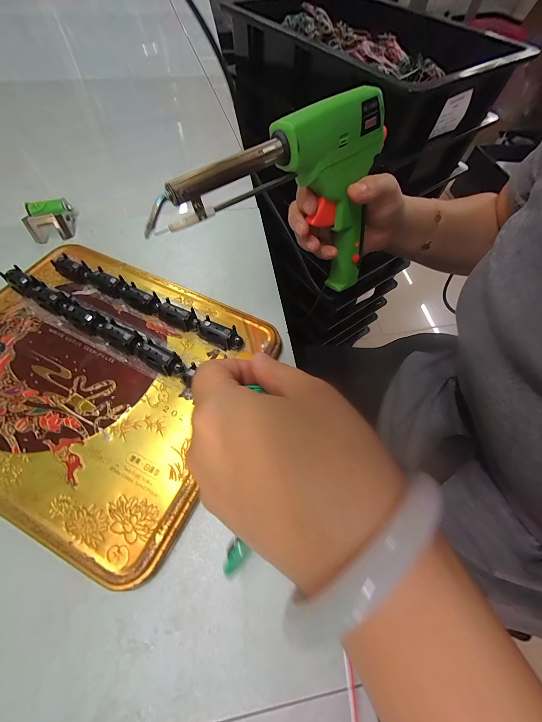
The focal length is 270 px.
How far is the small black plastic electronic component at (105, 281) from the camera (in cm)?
23.2
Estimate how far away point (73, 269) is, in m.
0.232
